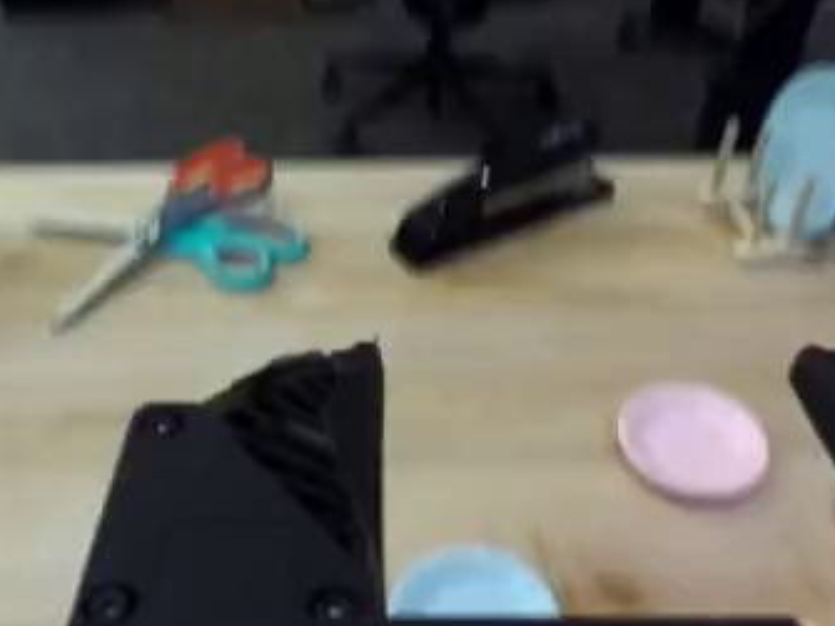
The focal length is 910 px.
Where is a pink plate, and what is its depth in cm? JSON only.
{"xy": [694, 442], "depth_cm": 50.2}
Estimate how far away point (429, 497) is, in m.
0.479
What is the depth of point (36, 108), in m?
2.649
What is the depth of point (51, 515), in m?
0.470
